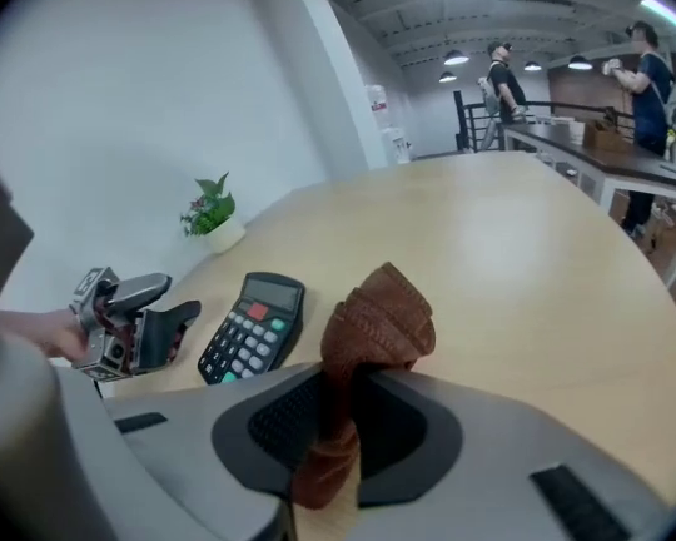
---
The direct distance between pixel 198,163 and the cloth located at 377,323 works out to 0.81 metres.
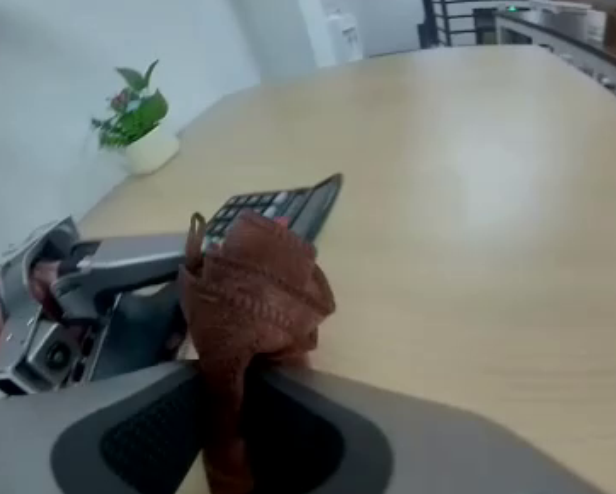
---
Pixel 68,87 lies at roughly 0.34 metres from the camera.
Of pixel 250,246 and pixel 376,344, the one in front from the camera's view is pixel 250,246.
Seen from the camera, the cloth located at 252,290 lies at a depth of 0.09 metres.
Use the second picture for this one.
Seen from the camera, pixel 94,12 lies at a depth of 0.34 metres.
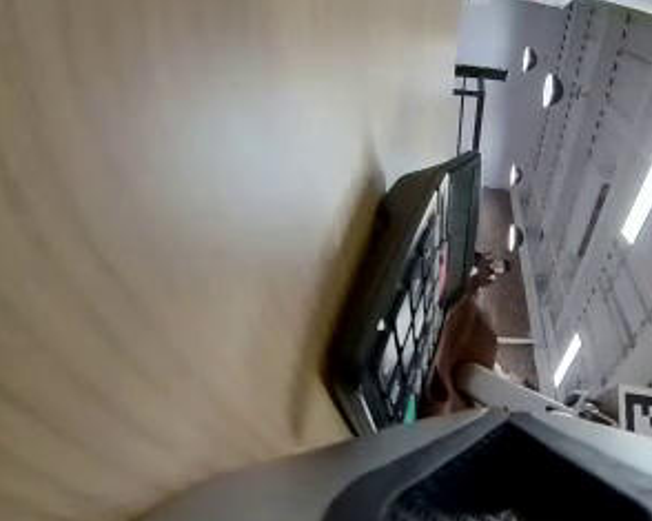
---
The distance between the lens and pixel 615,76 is 2.89 metres.
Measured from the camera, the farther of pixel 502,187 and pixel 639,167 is pixel 502,187.
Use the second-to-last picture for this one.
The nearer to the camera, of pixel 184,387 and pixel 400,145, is pixel 184,387.
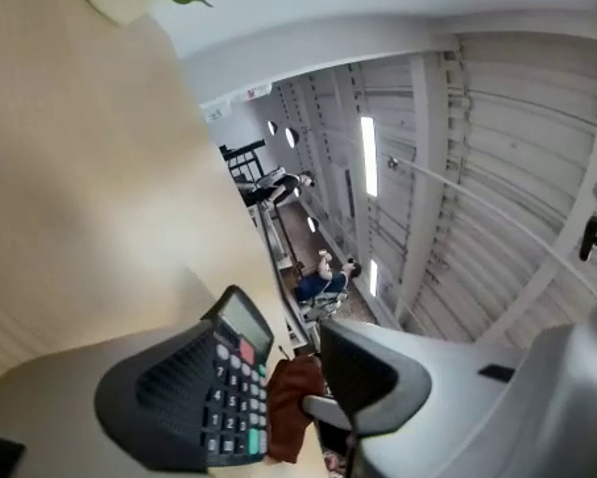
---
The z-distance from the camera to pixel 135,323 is 0.10 metres.
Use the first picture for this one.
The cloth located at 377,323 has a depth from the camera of 0.09 metres.
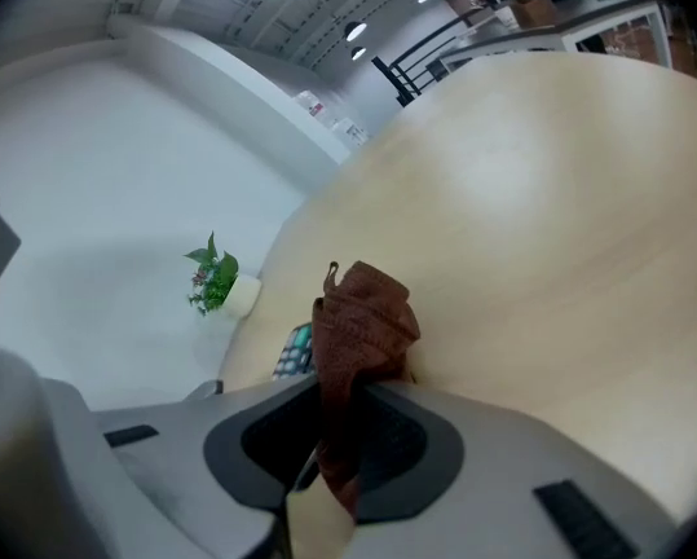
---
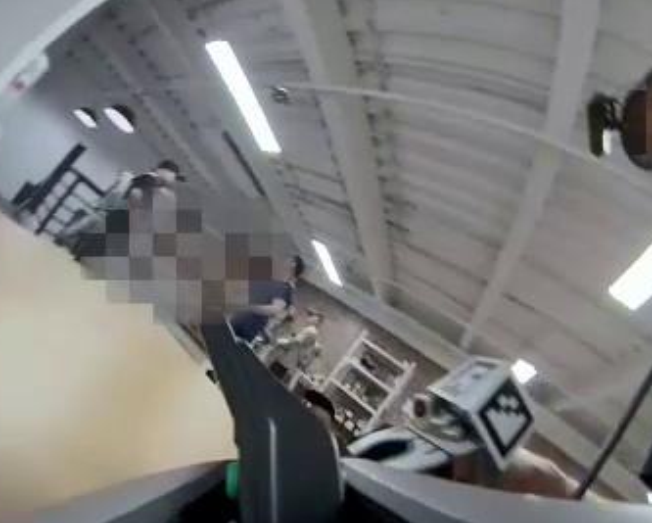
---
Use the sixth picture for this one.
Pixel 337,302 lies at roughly 5.17 metres from the camera.
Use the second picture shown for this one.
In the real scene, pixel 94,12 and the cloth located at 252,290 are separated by 0.81 metres, point to point.
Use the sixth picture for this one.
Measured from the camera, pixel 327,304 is 5.14 metres away.
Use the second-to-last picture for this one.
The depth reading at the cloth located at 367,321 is 0.09 metres.
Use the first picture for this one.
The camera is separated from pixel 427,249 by 0.24 metres.
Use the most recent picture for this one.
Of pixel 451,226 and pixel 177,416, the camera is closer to pixel 177,416.
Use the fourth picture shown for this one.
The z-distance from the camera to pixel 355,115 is 3.21 metres.
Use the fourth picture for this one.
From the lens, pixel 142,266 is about 0.13 metres away.
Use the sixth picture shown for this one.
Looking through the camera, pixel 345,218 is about 4.37 metres away.
